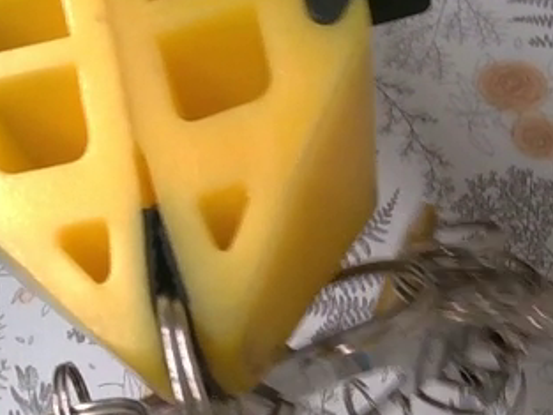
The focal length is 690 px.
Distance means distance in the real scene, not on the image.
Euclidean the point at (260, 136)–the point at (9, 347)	30 cm
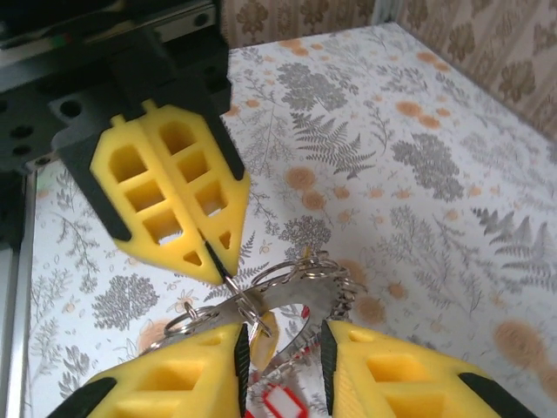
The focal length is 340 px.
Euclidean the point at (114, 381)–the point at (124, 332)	30 cm
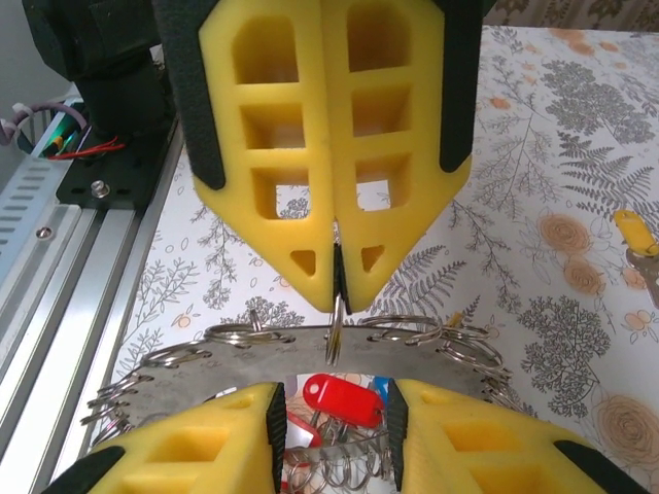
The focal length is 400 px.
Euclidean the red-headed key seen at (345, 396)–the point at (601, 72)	49 cm
